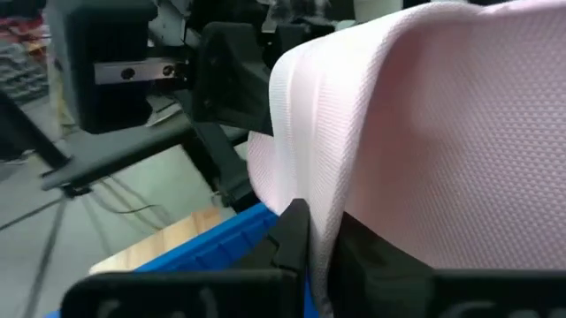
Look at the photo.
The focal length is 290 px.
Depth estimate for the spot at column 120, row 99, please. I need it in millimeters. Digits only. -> 137
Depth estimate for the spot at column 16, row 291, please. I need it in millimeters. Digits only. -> 1787
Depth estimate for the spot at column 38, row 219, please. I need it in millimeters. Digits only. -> 2283
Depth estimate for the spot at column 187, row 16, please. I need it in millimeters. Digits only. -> 160
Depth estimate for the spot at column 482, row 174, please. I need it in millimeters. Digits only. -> 109
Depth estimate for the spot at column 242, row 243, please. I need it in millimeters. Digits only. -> 362
